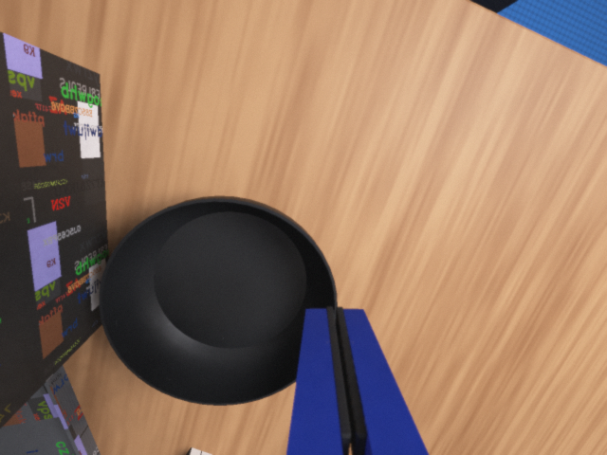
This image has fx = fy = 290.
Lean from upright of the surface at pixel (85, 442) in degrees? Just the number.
0
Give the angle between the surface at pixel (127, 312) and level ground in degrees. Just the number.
72
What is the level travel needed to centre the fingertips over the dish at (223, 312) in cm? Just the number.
4.5
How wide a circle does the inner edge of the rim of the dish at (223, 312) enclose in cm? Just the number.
10.0
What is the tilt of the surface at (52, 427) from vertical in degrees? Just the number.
90
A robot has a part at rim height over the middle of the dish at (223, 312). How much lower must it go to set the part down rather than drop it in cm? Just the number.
2.7
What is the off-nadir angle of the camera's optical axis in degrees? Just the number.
16
